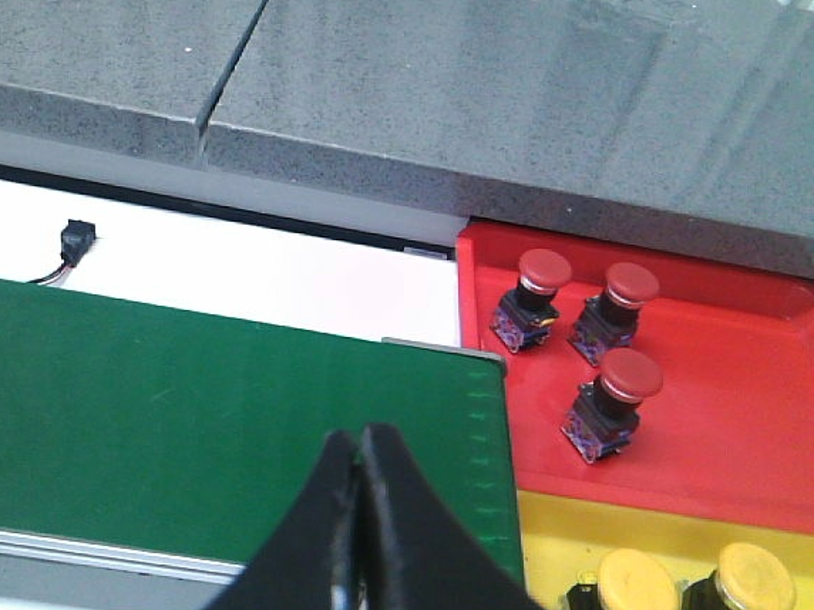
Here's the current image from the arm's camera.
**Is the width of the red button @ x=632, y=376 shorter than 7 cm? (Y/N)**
Y

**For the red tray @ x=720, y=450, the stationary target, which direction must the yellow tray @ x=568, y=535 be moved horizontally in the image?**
right

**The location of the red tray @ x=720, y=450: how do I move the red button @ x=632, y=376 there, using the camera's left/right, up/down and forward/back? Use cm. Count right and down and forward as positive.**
[+8.8, +6.0, +6.7]

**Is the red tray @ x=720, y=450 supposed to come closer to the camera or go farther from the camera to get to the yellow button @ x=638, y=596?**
closer

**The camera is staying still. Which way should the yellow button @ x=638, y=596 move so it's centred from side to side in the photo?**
left

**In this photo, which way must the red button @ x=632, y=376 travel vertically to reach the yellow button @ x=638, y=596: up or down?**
down

